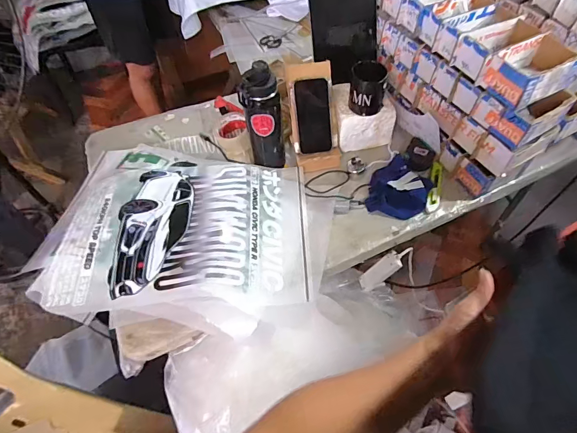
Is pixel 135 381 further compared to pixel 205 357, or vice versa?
pixel 135 381

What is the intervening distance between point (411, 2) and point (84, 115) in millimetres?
2286

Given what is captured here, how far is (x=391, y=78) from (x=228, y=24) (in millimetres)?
752

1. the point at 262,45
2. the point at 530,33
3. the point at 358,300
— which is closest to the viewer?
the point at 530,33

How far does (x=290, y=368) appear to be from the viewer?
2.804 feet

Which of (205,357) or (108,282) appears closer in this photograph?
(108,282)

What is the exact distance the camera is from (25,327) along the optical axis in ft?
5.364

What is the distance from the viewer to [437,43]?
2.470 ft

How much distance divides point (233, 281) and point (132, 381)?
0.835 metres

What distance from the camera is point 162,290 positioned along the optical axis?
68.9 cm

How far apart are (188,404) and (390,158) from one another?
0.703 meters

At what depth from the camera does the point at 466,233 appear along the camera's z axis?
5.447 feet

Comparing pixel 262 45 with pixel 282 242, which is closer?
pixel 282 242

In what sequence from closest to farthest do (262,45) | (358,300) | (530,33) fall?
(530,33)
(358,300)
(262,45)

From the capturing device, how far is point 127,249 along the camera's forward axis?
0.756 meters

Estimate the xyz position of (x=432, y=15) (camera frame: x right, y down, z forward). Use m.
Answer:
(0.309, -0.432, 0.735)

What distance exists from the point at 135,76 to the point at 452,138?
142.0 cm

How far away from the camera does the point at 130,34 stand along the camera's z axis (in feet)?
5.189

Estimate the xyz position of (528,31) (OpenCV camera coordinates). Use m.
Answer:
(0.512, -0.392, 0.706)

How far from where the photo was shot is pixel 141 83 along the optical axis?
5.609 ft

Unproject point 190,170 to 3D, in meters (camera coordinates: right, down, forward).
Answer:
(-0.217, -0.108, 0.882)

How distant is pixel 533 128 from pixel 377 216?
1.189 feet

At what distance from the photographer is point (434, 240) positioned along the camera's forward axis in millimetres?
1637
